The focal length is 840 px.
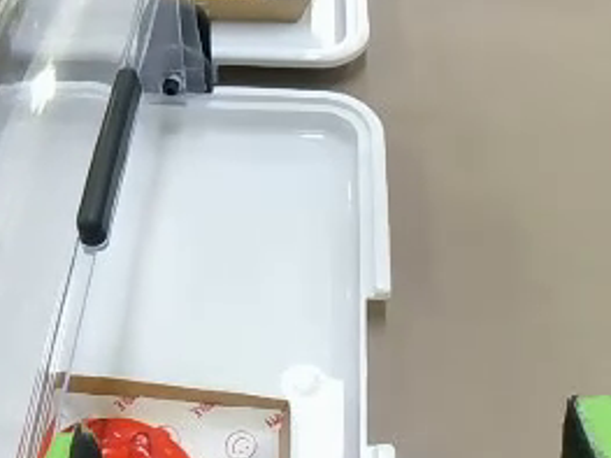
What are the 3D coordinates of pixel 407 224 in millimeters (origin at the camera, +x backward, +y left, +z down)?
(-579, -71, -3)

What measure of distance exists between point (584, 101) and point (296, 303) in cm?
31.4

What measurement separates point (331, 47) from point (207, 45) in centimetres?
10.8

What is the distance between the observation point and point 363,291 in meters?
0.513

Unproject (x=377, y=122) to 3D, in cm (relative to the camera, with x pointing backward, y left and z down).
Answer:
(-59.9, -5.2, -7.6)

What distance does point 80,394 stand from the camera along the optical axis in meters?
0.459

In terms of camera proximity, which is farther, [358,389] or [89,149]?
[358,389]

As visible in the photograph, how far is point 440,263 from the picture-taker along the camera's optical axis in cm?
56.0

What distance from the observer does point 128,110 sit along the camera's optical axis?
35.9 cm

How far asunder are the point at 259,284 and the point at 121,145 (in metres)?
0.208

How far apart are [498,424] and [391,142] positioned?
0.235 metres

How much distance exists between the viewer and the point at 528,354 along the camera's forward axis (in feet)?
1.699

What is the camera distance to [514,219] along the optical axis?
1.920ft

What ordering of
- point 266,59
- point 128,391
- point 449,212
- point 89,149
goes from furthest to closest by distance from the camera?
point 266,59, point 449,212, point 128,391, point 89,149

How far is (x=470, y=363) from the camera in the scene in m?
0.511

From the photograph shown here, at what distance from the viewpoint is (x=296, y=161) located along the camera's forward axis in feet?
1.982

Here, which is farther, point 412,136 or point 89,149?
point 412,136

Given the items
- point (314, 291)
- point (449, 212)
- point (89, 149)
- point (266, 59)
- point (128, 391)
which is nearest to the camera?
point (89, 149)

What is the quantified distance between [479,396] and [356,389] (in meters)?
0.079

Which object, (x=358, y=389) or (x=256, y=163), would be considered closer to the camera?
(x=358, y=389)

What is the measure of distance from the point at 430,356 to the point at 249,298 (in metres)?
0.119

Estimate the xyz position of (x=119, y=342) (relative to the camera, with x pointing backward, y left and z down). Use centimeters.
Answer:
(-50.6, 11.3, 7.1)

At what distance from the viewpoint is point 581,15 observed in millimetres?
743
